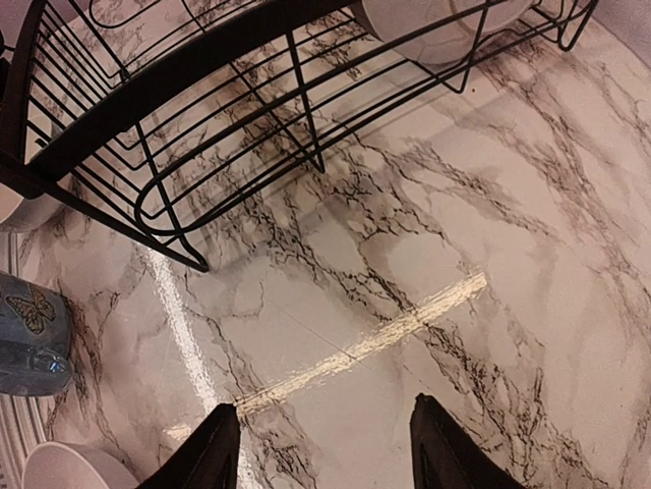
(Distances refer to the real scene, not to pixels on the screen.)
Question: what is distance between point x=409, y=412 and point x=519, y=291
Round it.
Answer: 10 cm

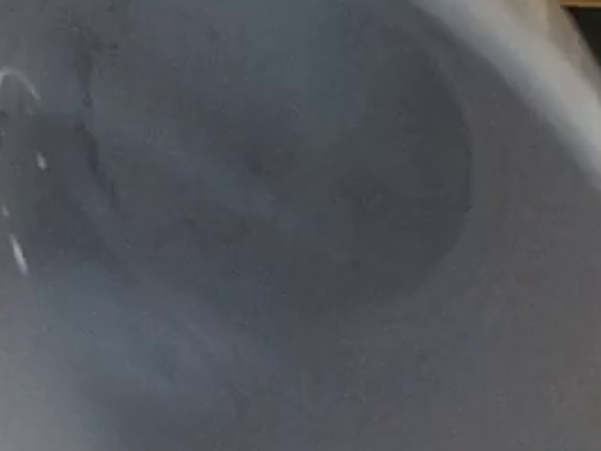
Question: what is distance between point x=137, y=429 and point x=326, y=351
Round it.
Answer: 4 cm

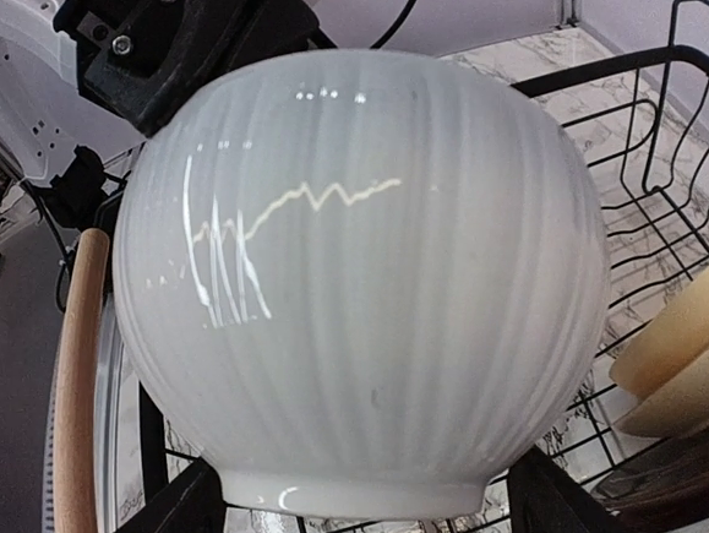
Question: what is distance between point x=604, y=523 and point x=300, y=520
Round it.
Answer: 26 cm

